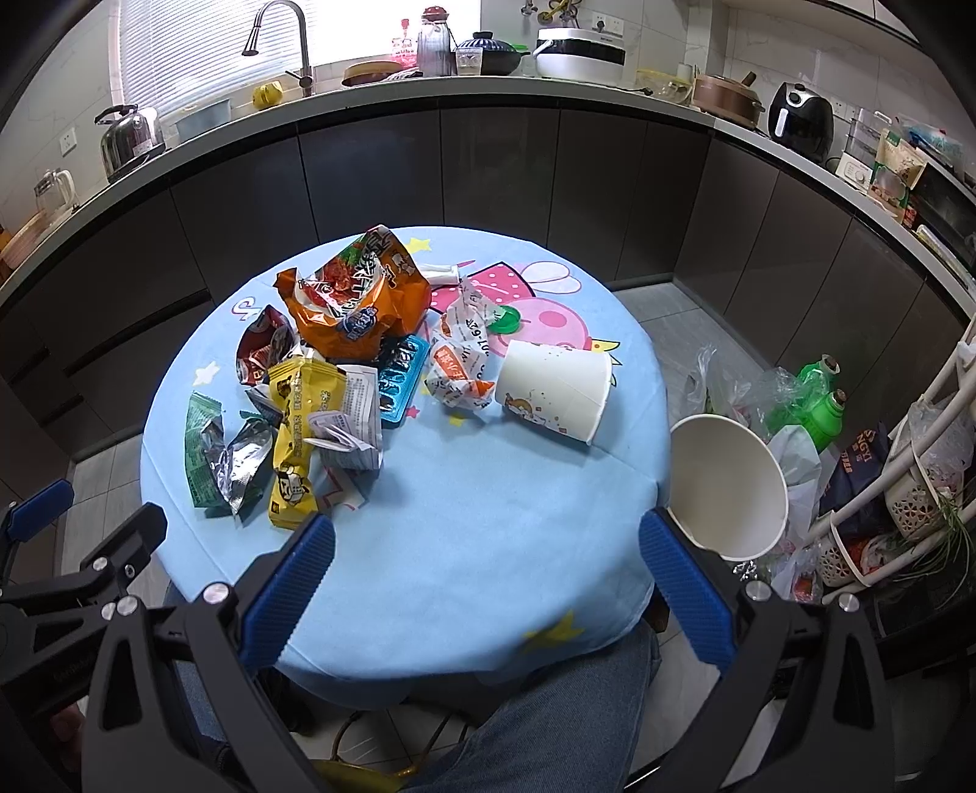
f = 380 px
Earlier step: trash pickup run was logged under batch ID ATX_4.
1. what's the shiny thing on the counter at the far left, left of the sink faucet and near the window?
It's a metal kettle with a black handle.
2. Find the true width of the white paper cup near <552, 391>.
about 7.9 centimetres
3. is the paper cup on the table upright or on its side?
The paper cup is lying on its side.
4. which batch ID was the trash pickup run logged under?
Batch ID ATX_4
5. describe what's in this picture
A two-jawed gripper faces a round table with a light blue cloth holding wrappers and other trash, in a kitchen with dark cabinets and a white bin by the table.
